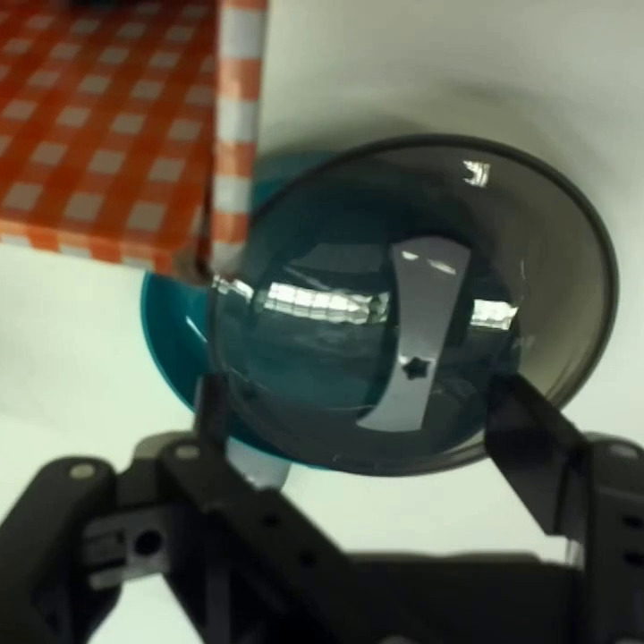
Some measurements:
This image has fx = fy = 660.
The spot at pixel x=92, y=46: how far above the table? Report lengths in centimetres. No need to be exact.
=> about 4 centimeters
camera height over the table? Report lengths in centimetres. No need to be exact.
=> about 18 centimeters
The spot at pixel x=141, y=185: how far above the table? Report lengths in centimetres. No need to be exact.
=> about 8 centimeters
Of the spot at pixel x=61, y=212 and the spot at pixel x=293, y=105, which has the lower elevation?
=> the spot at pixel x=293, y=105
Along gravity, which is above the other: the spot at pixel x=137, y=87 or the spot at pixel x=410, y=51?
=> the spot at pixel x=137, y=87
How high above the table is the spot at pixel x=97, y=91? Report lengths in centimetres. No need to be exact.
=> about 6 centimeters
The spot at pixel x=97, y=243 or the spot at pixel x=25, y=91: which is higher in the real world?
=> the spot at pixel x=97, y=243
